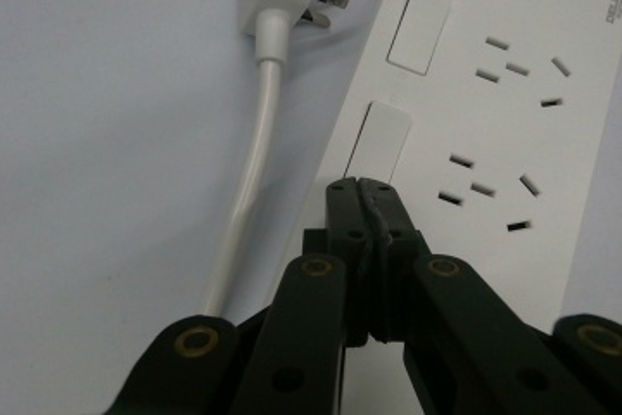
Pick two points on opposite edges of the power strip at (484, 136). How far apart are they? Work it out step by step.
Actual size: about 8.1 cm
Endpoints: (346, 98), (591, 167)
Size in the image = sqrt((591 - 346)^2 + (167 - 98)^2) = 255 px
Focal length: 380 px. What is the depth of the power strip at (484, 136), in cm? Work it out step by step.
Depth = focal length * actual size / size in the image = 380 * 8.1 / 255 = 12.1 cm
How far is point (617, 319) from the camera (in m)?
0.14
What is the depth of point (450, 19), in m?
0.12
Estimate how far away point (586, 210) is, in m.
0.14
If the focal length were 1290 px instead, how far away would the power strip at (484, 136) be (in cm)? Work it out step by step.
Depth = focal length * actual size / size in the image = 1290 * 8.1 / 255 = 41.0 cm
